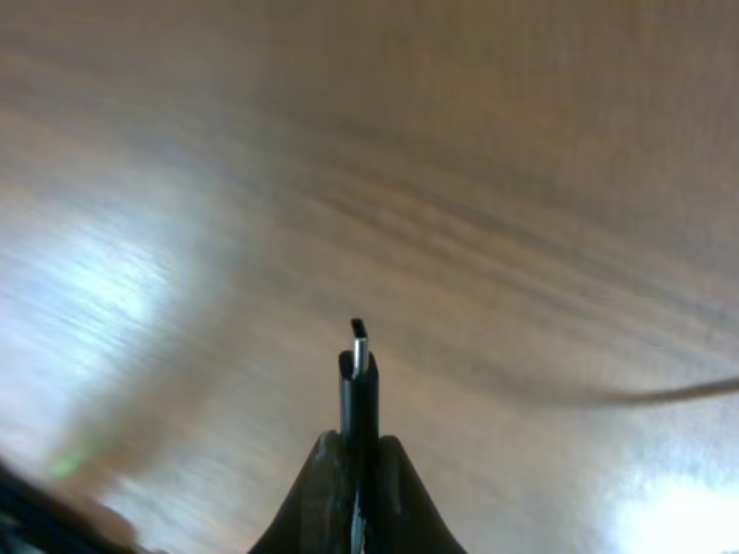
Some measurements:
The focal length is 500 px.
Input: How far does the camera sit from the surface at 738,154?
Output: 189 mm
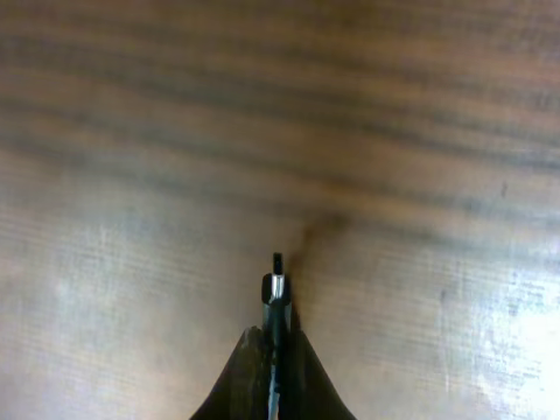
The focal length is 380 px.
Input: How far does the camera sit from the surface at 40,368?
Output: 130 mm
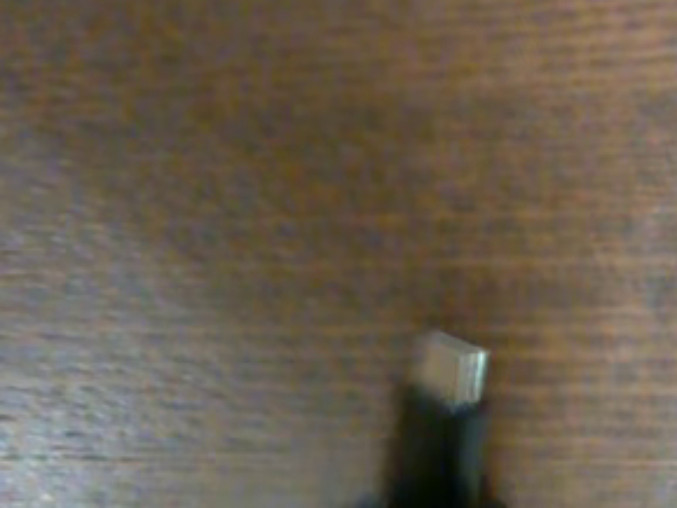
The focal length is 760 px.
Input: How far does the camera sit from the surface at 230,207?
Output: 98 mm
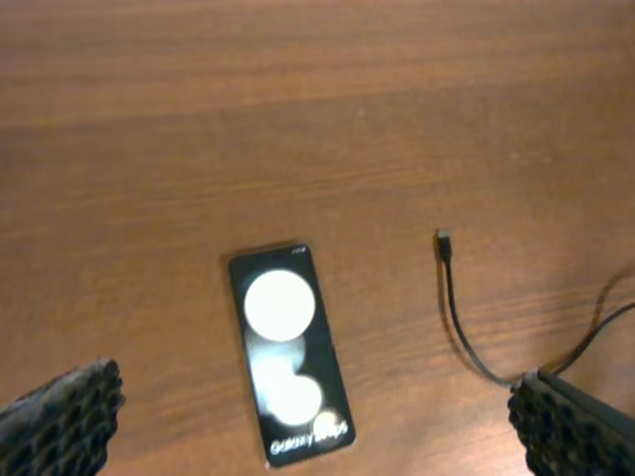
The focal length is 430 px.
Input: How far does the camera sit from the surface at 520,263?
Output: 408 mm
